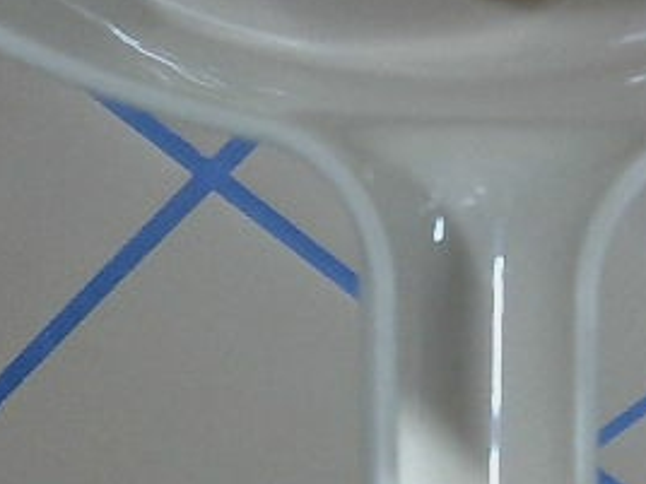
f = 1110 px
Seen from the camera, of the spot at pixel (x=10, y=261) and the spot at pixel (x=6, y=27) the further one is the spot at pixel (x=10, y=261).
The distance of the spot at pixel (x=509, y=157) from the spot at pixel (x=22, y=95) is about 30.8cm.
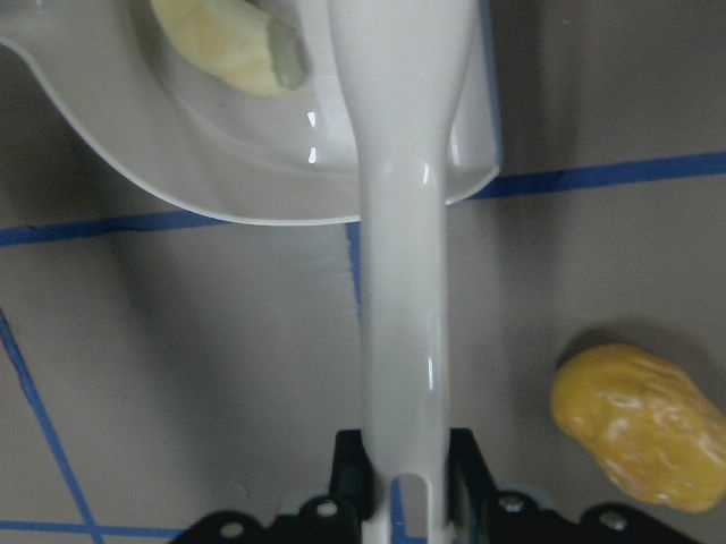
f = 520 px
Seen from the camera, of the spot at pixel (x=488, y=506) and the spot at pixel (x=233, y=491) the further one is the spot at pixel (x=233, y=491).
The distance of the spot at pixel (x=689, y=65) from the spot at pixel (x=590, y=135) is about 4.5cm.
